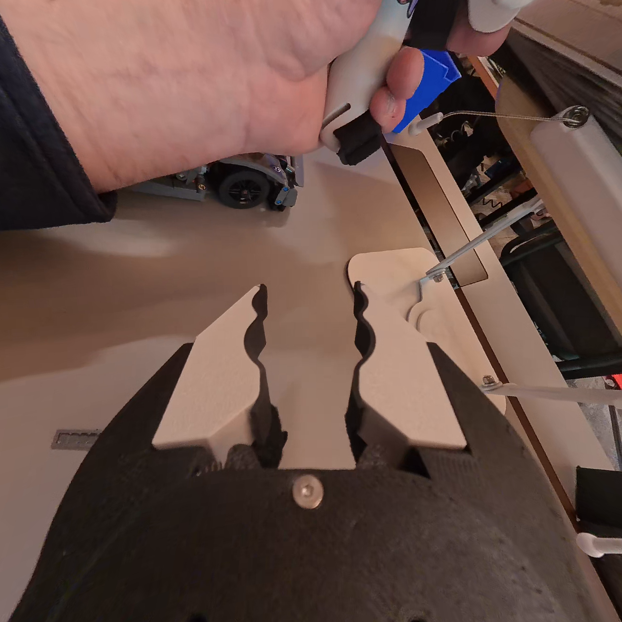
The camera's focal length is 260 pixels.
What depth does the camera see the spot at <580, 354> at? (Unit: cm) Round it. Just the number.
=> 94
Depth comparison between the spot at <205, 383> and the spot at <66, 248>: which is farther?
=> spot at <66, 248>
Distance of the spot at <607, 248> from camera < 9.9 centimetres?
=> No
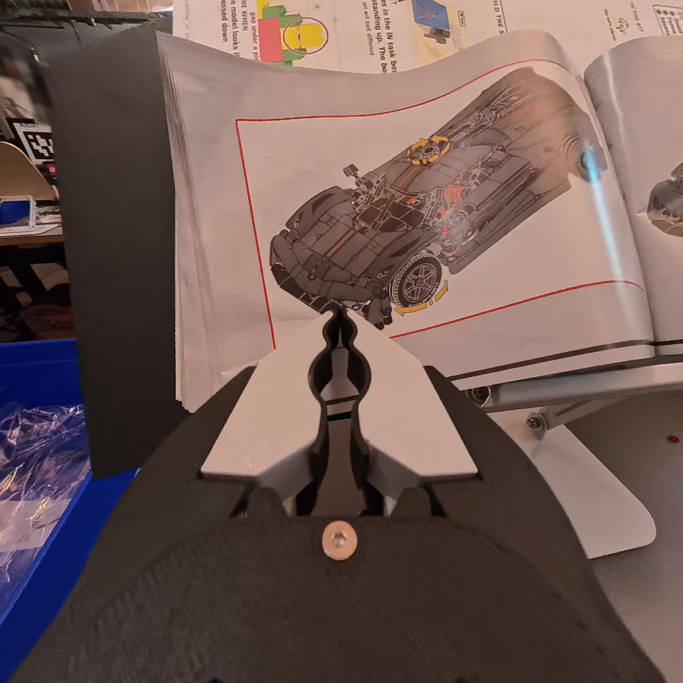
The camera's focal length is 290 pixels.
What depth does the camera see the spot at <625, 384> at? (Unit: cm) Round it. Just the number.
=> 15
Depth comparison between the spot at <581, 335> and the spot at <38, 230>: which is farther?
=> spot at <38, 230>
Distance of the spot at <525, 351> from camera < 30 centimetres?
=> Yes
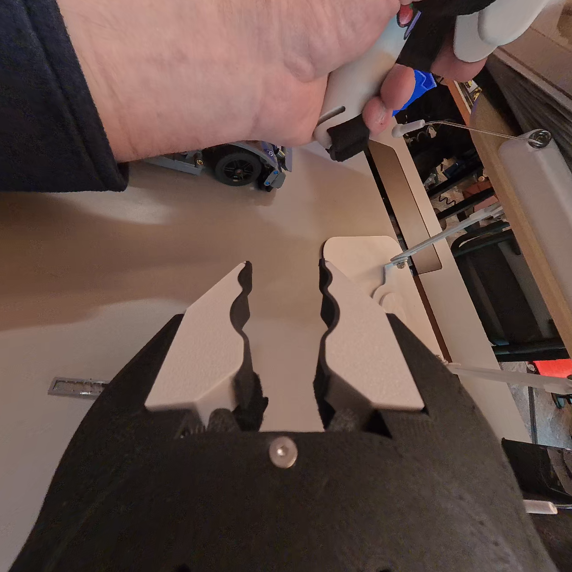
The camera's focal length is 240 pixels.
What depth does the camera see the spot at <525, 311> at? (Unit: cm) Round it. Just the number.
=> 94
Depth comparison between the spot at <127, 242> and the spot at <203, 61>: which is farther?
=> spot at <127, 242>
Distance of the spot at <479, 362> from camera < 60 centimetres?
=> Yes
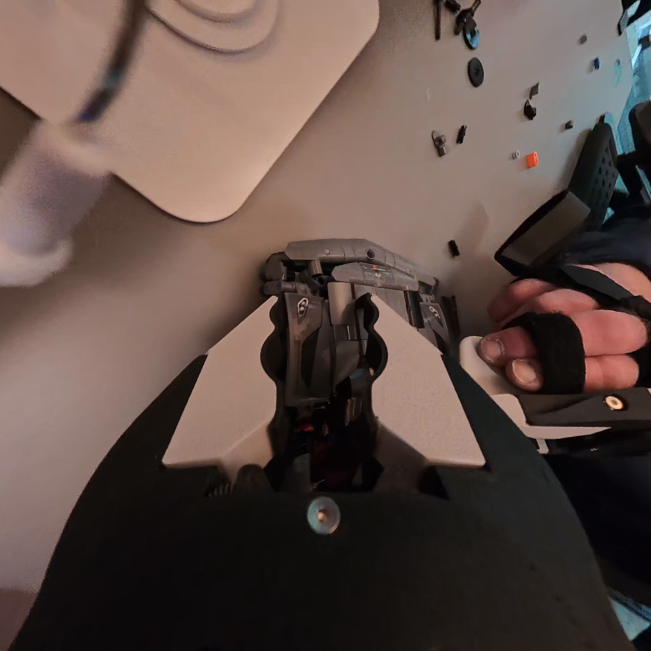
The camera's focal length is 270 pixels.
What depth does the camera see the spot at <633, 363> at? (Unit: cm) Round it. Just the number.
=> 14
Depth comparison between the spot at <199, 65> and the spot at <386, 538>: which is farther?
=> spot at <199, 65>
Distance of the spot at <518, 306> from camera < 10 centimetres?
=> No
